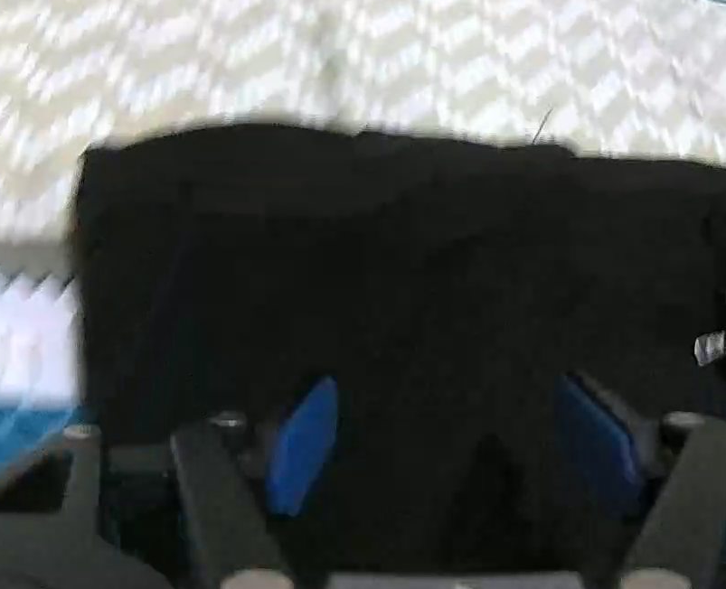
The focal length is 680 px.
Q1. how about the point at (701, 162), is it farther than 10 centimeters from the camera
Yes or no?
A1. Yes

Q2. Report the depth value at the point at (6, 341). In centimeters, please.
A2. ~19.6 centimeters

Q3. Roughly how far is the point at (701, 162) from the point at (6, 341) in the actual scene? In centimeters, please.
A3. ~32.3 centimeters

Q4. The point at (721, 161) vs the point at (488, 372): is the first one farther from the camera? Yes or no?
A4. Yes

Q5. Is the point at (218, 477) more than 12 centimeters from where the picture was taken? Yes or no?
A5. No

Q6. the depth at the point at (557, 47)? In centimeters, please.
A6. ~35.2 centimeters

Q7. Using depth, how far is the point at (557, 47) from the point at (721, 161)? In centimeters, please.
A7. ~11.4 centimeters

